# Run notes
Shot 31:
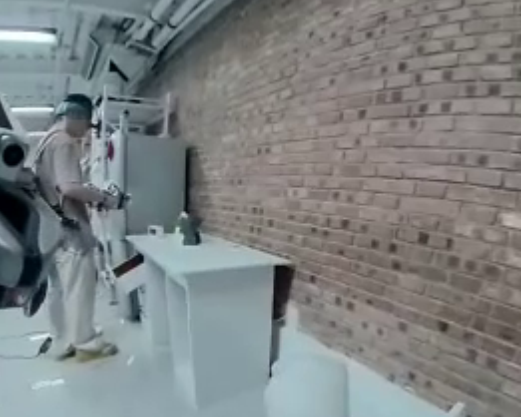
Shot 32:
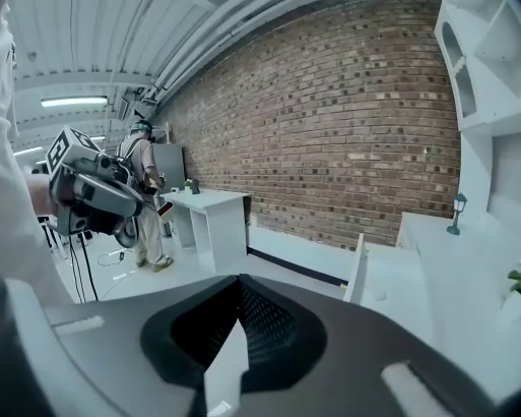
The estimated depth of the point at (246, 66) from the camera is 1.26 m.
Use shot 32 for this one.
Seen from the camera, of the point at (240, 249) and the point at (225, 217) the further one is the point at (240, 249).
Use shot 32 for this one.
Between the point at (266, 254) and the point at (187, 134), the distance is 2.20 m.
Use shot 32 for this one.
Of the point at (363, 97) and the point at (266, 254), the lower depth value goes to the point at (363, 97).
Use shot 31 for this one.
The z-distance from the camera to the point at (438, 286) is 0.93 m.
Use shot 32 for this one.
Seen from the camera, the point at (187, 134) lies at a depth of 2.19 m.
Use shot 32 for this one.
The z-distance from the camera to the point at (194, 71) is 1.67 m.
